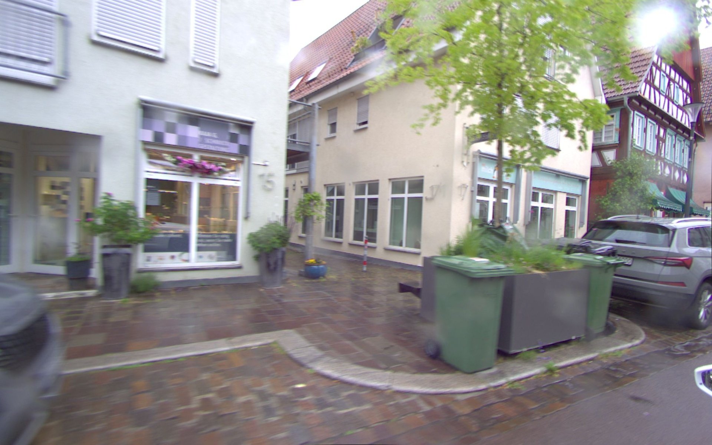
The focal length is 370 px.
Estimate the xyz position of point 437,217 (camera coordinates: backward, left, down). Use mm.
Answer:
(-9474, -2039, -189)

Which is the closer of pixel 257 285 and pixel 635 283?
pixel 635 283

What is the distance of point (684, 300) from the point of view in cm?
530

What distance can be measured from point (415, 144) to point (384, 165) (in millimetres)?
1399

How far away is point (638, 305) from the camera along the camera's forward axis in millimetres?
5590

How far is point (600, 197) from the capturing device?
45.7 ft

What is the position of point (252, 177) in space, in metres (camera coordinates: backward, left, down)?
(-7.12, 2.08, -0.89)

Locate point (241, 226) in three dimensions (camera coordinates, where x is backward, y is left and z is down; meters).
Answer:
(-7.04, 2.27, 0.02)

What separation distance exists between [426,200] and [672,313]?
5532 millimetres

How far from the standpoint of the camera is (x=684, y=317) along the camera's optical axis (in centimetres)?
531

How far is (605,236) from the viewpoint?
6028 mm

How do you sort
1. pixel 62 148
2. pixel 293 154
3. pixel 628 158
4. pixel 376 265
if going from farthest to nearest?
pixel 628 158 → pixel 376 265 → pixel 293 154 → pixel 62 148

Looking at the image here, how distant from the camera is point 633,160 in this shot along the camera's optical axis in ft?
44.3

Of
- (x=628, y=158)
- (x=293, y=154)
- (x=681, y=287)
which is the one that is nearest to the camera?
(x=681, y=287)

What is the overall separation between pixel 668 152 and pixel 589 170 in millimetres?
6096

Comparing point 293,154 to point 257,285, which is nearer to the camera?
point 257,285

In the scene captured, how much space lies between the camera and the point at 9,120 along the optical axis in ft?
16.5

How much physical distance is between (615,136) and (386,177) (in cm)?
958

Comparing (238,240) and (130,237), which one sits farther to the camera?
(238,240)

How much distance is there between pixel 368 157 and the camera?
11.8 meters

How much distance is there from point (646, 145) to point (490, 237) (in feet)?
51.2

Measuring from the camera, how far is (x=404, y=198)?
34.5 feet

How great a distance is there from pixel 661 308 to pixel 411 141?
6707 mm
